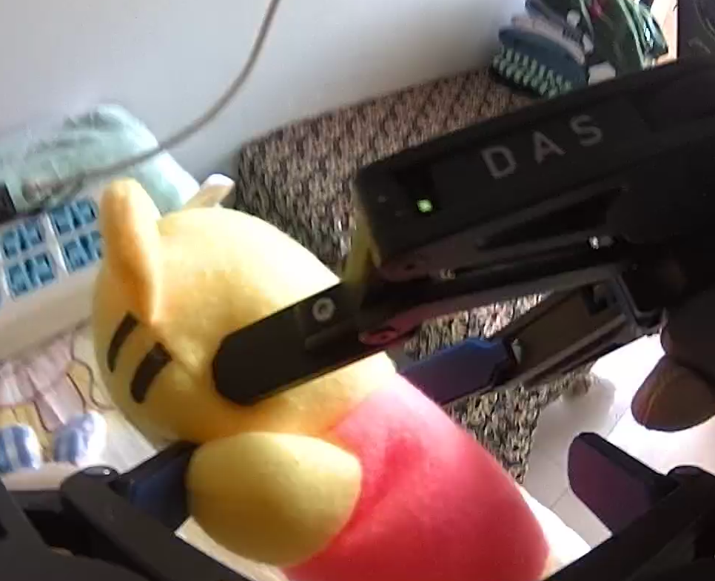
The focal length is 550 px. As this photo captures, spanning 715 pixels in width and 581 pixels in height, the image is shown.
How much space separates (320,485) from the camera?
115 millimetres

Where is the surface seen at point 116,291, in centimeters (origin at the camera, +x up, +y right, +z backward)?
(0.0, -5.9, -12.6)

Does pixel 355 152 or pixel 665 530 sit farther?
pixel 355 152

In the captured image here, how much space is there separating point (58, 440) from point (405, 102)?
0.705 m

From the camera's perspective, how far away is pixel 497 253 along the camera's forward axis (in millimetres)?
89

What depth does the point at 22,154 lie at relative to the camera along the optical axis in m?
0.419

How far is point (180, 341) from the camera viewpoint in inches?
4.84

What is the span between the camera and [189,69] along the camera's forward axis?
21.97 inches

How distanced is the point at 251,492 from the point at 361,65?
726mm

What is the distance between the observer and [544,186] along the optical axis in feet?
0.258

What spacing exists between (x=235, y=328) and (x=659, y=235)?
0.313 ft

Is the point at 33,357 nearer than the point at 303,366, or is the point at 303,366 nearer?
the point at 303,366

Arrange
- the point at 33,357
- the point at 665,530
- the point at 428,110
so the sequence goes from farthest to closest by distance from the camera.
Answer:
the point at 428,110 → the point at 33,357 → the point at 665,530

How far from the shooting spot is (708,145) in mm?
74

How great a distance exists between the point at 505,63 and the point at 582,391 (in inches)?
30.63

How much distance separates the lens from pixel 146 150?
443mm

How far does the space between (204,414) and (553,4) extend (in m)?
0.901

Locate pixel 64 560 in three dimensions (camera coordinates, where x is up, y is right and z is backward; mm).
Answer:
(-36, -41, -61)

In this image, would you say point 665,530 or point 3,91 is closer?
point 665,530

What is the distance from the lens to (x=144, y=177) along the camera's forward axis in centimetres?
41.1

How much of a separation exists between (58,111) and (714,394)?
0.569 meters

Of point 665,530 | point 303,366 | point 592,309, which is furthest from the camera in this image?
point 592,309

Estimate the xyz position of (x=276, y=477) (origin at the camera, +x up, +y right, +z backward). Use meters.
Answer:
(-0.040, -0.018, -0.112)
